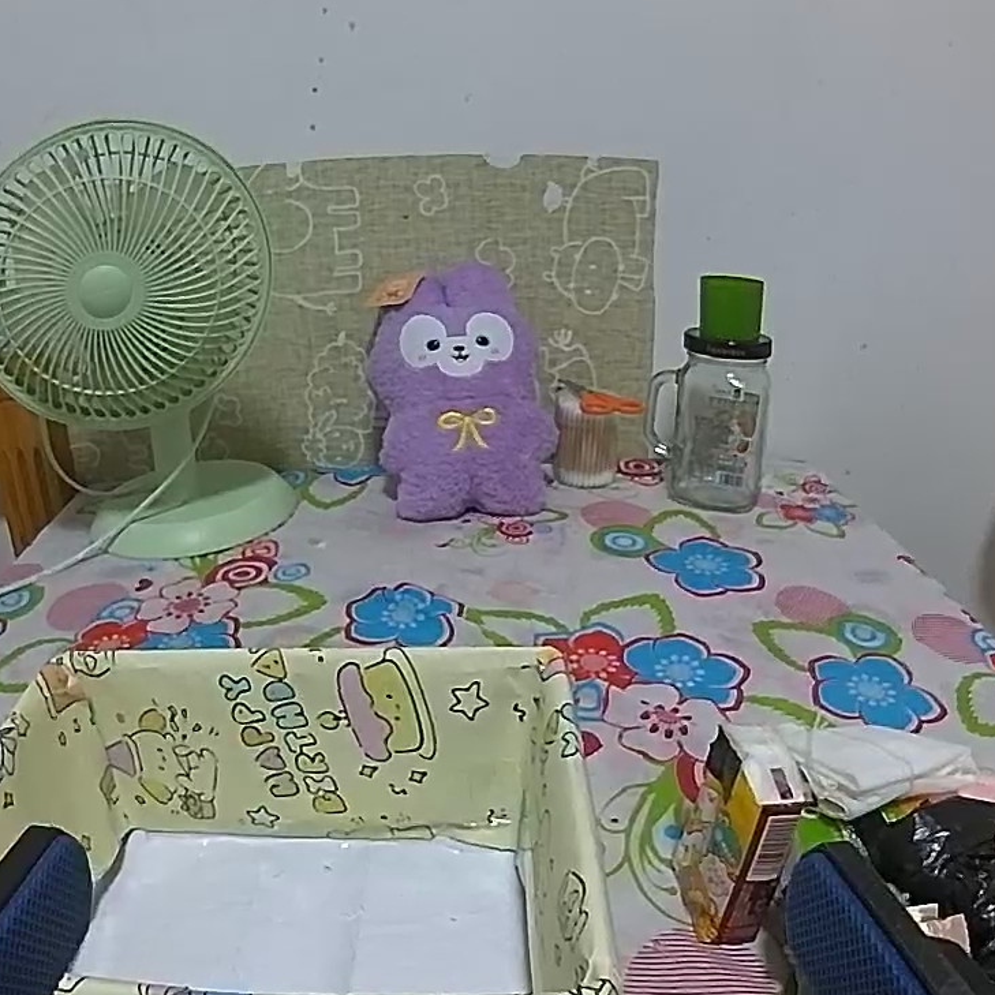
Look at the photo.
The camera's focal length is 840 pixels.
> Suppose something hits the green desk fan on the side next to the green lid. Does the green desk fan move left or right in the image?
left
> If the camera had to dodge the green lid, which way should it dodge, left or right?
left
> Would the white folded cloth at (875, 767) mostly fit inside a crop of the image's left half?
no
